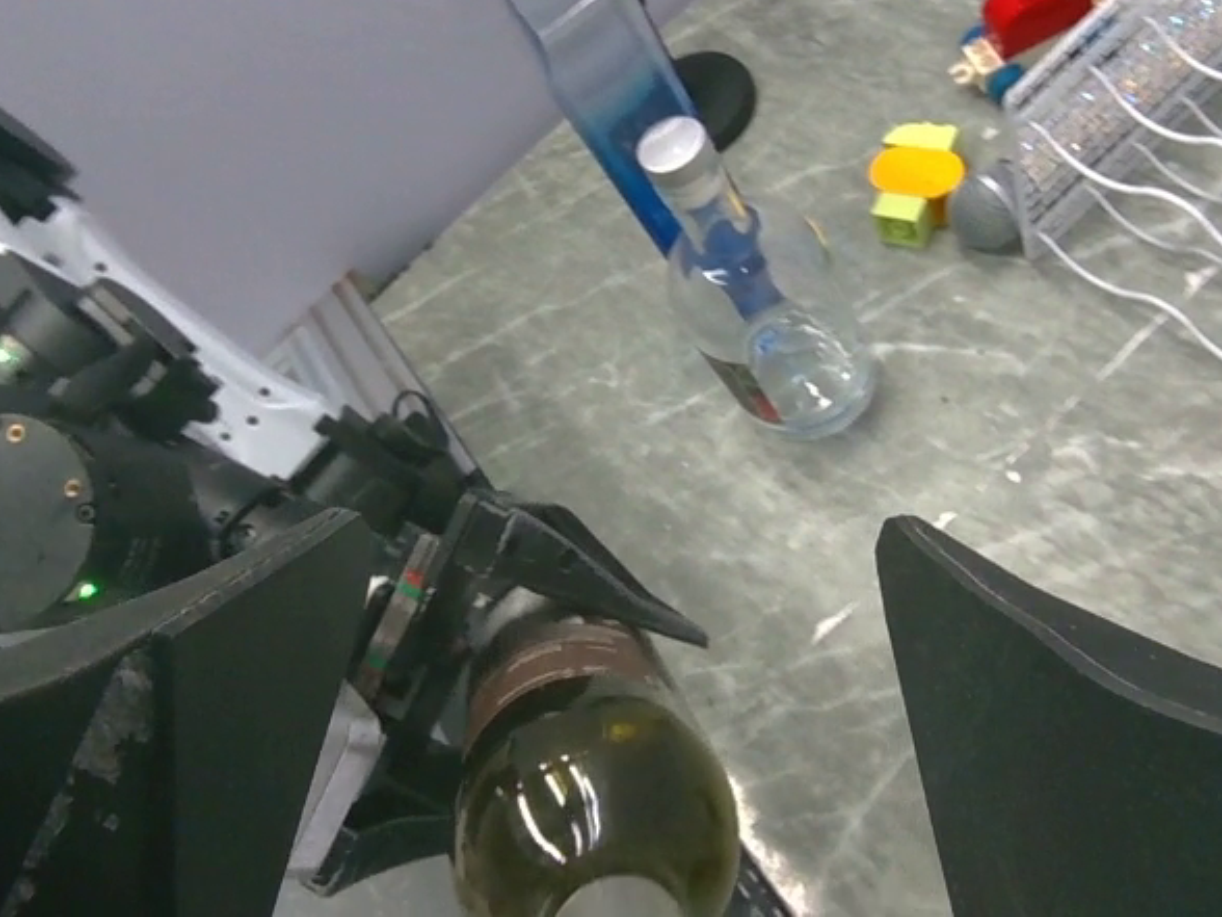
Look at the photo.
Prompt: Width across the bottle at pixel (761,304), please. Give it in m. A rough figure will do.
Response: 0.09

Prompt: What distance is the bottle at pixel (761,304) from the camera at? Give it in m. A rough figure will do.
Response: 0.48

